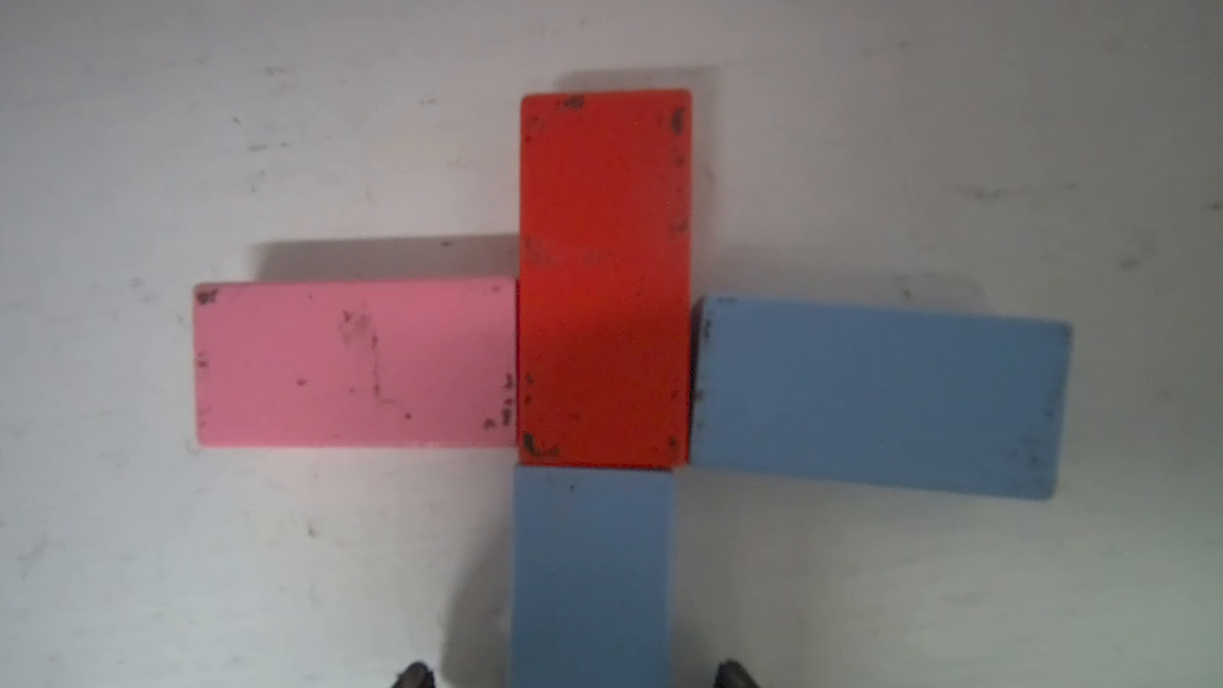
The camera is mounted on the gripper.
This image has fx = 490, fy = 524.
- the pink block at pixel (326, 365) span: 5.8cm
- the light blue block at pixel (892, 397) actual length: 6.0cm
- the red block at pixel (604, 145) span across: 2.9cm
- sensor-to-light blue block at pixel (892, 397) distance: 8.1cm
